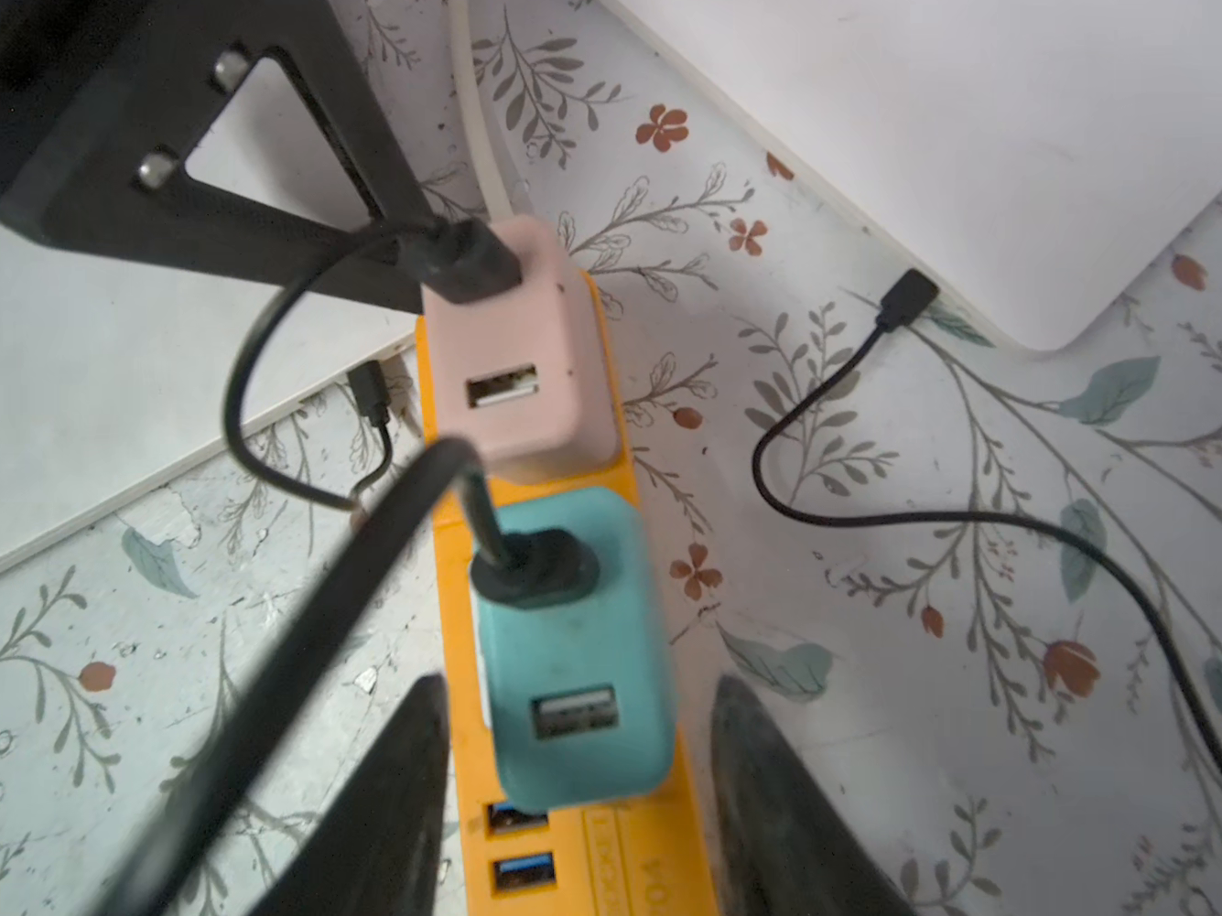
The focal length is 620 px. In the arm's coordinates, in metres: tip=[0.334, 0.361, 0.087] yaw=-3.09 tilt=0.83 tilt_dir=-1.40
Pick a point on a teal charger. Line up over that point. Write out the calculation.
Teal charger: at (565, 655)
Going straight down, the gripper lands at: (582, 718)
Error right in the picture ≈ -0.003 m
Error up in the picture ≈ 0.008 m
Picture right, in the arm's axes = (cos(yaw), sin(yaw)) = (cos(-3.09), sin(-3.09)) = (-0.999, -0.052)
Picture up, in the arm's axes = (-sin(yaw), cos(yaw)) = (0.052, -0.999)
Move = error right · picture right + error up · picture up = -0.003 · (-0.999, -0.052) + 0.008 · (0.052, -0.999) = (0.003, -0.008) m
Target = tip + move = (0.334, 0.361) + (0.003, -0.008) = (0.337, 0.353) m
Length of the move = √(0.003² + (-0.008)²) = 0.009 m
Already lined up (within 0.02 m)? 0.009 < 0.02, so yes
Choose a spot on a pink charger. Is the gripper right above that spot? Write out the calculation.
Pink charger: at (516, 361)
Going straight down, the gripper lands at: (582, 718)
Error right in the picture ≈ -0.010 m
Error up in the picture ≈ 0.052 m
Picture right, in the arm's axes = (cos(yaw), sin(yaw)) = (cos(-3.09), sin(-3.09)) = (-0.999, -0.052)
Picture up, in the arm's axes = (-sin(yaw), cos(yaw)) = (0.052, -0.999)
Move = error right · picture right + error up · picture up = -0.010 · (-0.999, -0.052) + 0.052 · (0.052, -0.999) = (0.013, -0.051) m
Target = tip + move = (0.334, 0.361) + (0.013, -0.051) = (0.347, 0.310) m
Length of the move = √(0.013² + (-0.051)²) = 0.053 m
Lined up (within 0.02 m)? 0.053 ≥ 0.02, so no
